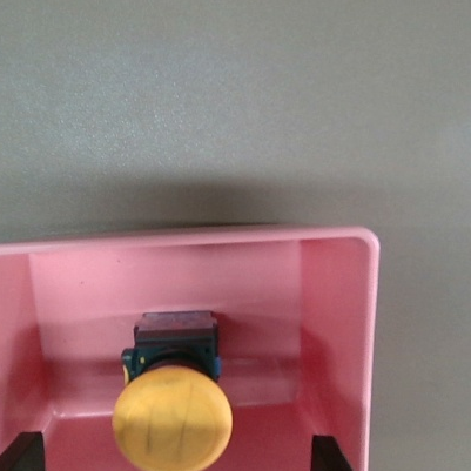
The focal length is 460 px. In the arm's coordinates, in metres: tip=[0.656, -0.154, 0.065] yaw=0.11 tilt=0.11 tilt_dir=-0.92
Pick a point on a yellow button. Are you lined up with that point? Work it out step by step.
Yellow button: at (170, 415)
Spot straight below the gripper: (182, 446)
Offset right in the picture ≈ -0.003 m
Offset up in the picture ≈ 0.021 m
Picture right, in the arm's axes = (cos(yaw), sin(yaw)) = (cos(0.11), sin(0.11)) = (0.994, 0.110)
Picture up, in the arm's axes = (-sin(yaw), cos(yaw)) = (-0.110, 0.994)
Move = offset right × picture right + offset up × picture up = -0.003 × (0.994, 0.110) + 0.021 × (-0.110, 0.994) = (-0.005, 0.021) m
New position = tip + move = (0.656, -0.154) + (-0.005, 0.021) = (0.651, -0.133) m
Length of the move = √((-0.005)² + 0.021²) = 0.022 m
Lined up (within 0.02 m)? 0.022 ≥ 0.02, so no
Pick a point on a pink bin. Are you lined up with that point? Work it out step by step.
Pink bin: at (35, 317)
Spot straight below the gripper: (182, 446)
Offset right in the picture ≈ -0.068 m
Offset up in the picture ≈ 0.033 m
Picture right, in the arm's axes = (cos(yaw), sin(yaw)) = (cos(0.11), sin(0.11)) = (0.994, 0.110)
Picture up, in the arm's axes = (-sin(yaw), cos(yaw)) = (-0.110, 0.994)
Move = offset right × picture right + offset up × picture up = -0.068 × (0.994, 0.110) + 0.033 × (-0.110, 0.994) = (-0.071, 0.025) m
New position = tip + move = (0.656, -0.154) + (-0.071, 0.025) = (0.585, -0.129) m
Length of the move = √((-0.071)² + 0.025²) = 0.075 m
Lined up (within 0.02 m)? 0.075 ≥ 0.02, so no
